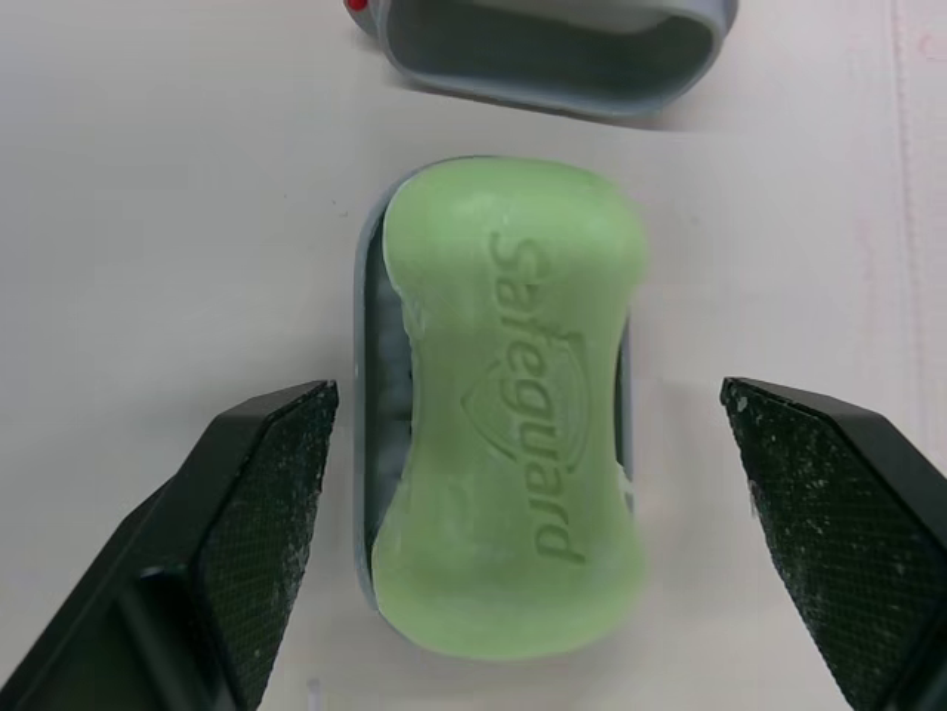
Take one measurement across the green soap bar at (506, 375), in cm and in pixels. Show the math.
True span: about 8.2 cm
Edge pixels: (505, 658), (507, 159)
Apparent span = sqrt((507 - 505)^2 + (658 - 159)^2) = 499 px
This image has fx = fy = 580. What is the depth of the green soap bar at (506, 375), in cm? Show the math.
Depth = focal length * true span / apparent span = 580 * 8.2 / 499 = 9.5 cm
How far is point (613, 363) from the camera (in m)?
0.099
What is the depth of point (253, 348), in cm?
11.0
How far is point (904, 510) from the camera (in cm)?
6.0
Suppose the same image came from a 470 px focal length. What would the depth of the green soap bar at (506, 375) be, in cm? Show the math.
Depth = focal length * true span / apparent span = 470 * 8.2 / 499 = 7.7 cm
